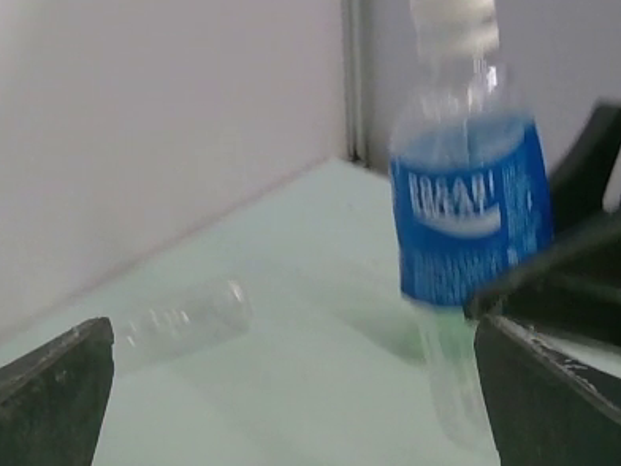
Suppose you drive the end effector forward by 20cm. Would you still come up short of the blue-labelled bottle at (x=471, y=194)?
nope

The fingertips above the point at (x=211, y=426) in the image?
Yep.

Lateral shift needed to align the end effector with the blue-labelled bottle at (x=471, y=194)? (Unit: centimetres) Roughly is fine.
Maybe 7cm right.

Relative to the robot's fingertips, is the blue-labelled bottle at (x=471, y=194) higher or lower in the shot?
In the shot, the blue-labelled bottle at (x=471, y=194) appears higher than the robot's fingertips.

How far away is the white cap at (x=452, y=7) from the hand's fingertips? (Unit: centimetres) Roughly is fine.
Looks like 15cm.

